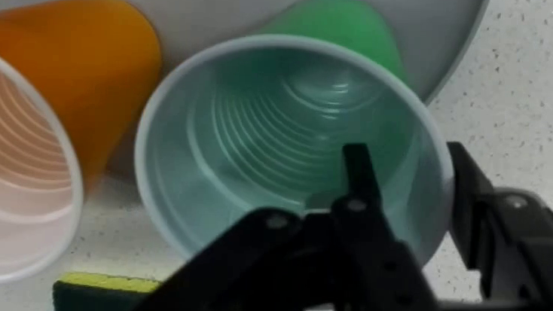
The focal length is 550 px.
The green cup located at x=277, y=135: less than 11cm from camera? No
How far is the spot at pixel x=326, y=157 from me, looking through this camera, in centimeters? About 21.8cm
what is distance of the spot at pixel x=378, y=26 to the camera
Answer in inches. About 9.3in
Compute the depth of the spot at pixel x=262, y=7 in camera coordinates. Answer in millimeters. About 256mm
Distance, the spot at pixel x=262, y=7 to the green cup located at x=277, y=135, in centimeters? About 7.2cm
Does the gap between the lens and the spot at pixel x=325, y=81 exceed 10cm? Yes
